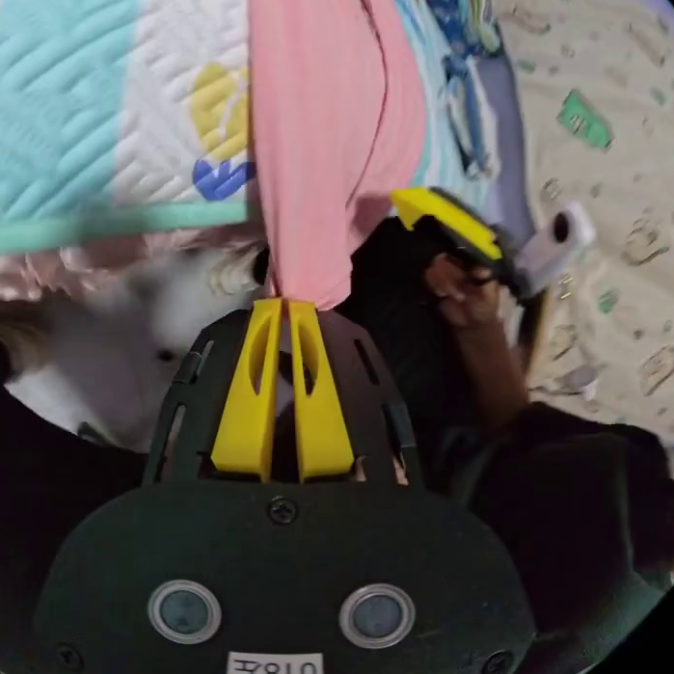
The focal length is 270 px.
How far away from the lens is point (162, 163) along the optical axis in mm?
124

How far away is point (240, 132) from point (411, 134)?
1.016 ft

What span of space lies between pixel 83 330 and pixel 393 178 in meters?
0.901

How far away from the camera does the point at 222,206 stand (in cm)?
19.1

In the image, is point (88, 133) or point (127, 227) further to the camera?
point (127, 227)

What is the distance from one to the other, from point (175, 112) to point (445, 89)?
989 mm

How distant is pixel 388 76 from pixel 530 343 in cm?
104.3

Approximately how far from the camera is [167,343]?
83.2cm

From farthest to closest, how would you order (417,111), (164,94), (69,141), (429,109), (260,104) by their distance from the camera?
(429,109) > (417,111) > (260,104) > (164,94) > (69,141)

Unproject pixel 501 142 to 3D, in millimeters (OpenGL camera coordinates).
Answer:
(831, 866, -965)

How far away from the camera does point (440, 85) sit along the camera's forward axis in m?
0.585

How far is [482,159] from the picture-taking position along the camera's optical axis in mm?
750

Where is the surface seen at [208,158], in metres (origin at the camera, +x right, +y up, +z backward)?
(-0.086, 0.123, -0.148)

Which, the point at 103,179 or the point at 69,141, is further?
the point at 103,179

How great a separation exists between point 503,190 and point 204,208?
4.652 ft

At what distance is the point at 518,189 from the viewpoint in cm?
102.7

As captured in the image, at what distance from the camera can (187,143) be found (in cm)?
12.7

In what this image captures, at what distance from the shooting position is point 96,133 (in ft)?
0.252

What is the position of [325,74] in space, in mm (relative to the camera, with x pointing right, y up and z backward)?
(1, 217, -162)

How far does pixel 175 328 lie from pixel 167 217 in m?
0.802

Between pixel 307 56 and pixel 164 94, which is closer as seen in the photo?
pixel 164 94

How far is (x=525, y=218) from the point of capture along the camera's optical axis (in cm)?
106.0

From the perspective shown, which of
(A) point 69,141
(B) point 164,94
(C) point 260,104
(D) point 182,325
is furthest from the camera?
(D) point 182,325
